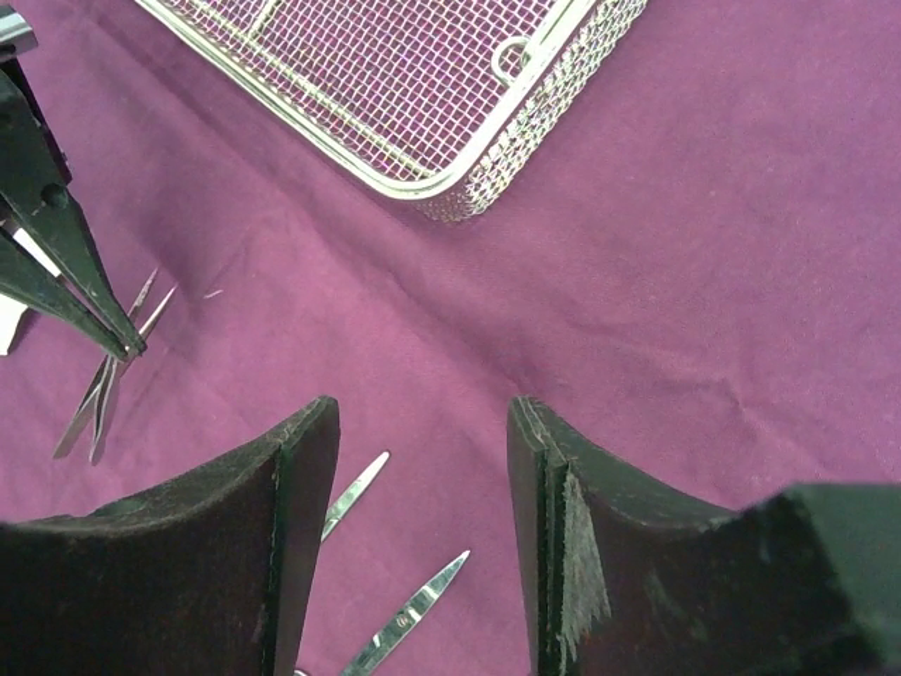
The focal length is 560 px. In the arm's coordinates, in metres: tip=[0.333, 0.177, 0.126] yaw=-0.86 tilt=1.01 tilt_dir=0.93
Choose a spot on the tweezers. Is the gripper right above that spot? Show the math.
Tweezers: at (99, 402)
Going straight down, the gripper lands at: (502, 400)
Gap right in the picture: about -0.236 m
Gap up in the picture: about -0.003 m
Picture right, in the arm's axes = (cos(yaw), sin(yaw)) = (cos(-0.86), sin(-0.86)) = (0.652, -0.758)
Picture up, in the arm's axes = (-sin(yaw), cos(yaw)) = (0.758, 0.652)
Move = gap right * picture right + gap up * picture up = -0.236 * (0.652, -0.758) + (-0.003) * (0.758, 0.652) = (-0.156, 0.177) m
New position = tip + move = (0.333, 0.177) + (-0.156, 0.177) = (0.177, 0.354) m
Length of the move = sqrt((-0.156)^2 + 0.177^2) = 0.236 m
Lined up (within 0.02 m)? 0.236 >= 0.02, so no
